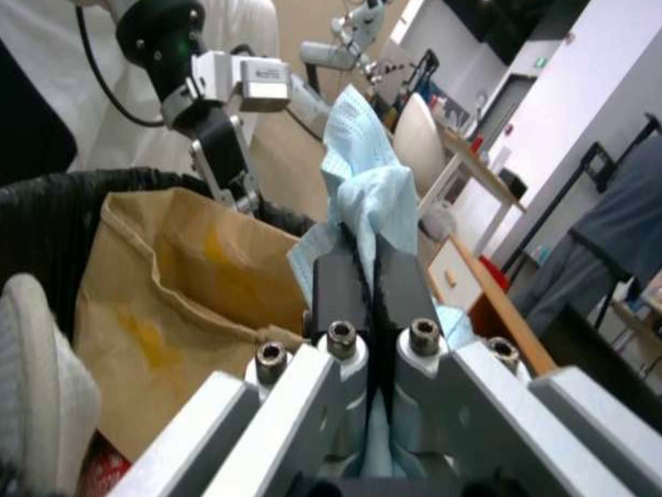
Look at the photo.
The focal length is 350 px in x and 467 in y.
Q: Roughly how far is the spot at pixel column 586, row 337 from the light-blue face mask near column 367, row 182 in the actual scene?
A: 1635 mm
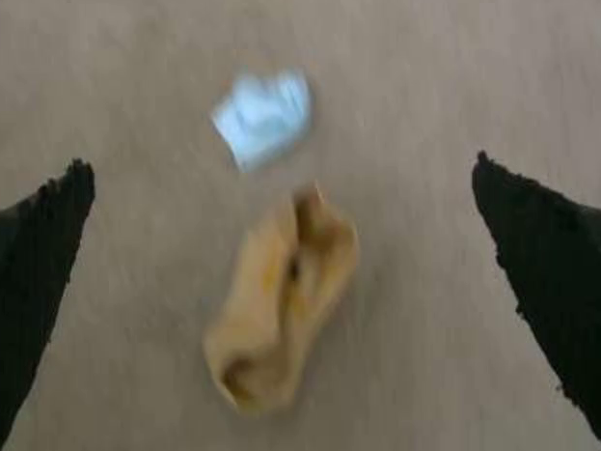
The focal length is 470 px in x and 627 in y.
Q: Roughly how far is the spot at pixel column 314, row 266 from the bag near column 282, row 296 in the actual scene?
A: 36 mm
